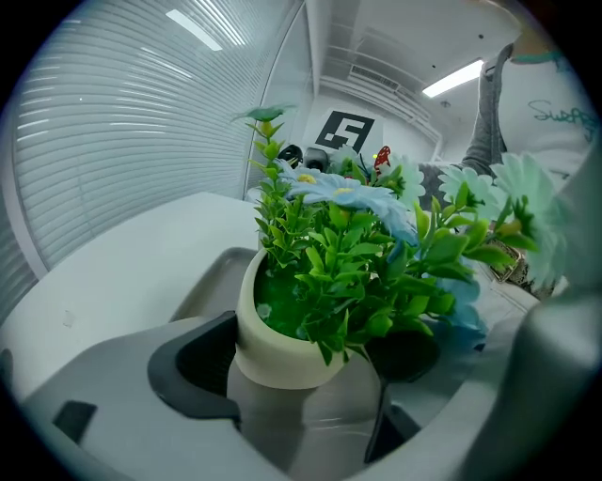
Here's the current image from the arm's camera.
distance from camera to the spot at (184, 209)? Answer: Its depth is about 0.334 m.
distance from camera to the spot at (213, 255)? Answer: Its depth is about 0.225 m.
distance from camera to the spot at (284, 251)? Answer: Its depth is about 0.106 m.
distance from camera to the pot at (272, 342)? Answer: Its depth is about 0.064 m.
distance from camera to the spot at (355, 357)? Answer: Its depth is about 0.132 m.
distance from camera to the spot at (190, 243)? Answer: Its depth is about 0.228 m.
